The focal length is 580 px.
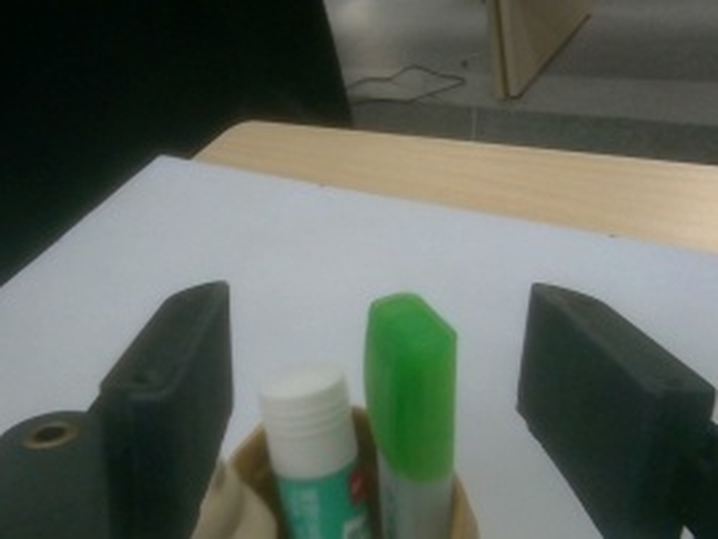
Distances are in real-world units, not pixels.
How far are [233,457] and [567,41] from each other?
6.825 ft

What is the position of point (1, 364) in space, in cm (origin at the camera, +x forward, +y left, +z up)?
(36.9, 23.8, -6.3)

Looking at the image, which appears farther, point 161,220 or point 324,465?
point 161,220

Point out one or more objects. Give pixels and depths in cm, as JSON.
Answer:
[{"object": "glue stick", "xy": [318, 478], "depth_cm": 15.9}, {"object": "green marker", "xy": [409, 425], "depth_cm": 13.6}]

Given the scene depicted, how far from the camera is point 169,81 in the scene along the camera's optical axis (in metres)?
0.899

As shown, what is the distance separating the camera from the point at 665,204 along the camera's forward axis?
1.151ft

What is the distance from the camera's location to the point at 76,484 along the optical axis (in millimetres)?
59

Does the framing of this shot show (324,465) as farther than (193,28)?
No

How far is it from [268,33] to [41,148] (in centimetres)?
51.0

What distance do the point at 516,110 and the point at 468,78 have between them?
0.290 m

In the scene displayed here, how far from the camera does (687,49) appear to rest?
1.770 meters

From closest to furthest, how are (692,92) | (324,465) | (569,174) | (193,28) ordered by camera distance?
(324,465)
(569,174)
(193,28)
(692,92)

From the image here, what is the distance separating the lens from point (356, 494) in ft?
0.533

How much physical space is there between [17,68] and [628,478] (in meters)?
0.824

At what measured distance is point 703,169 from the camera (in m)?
0.366

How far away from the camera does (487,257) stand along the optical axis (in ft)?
1.071

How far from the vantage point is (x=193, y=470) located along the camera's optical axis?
80mm

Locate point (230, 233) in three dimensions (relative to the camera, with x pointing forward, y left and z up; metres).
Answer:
(0.410, 0.092, 0.025)
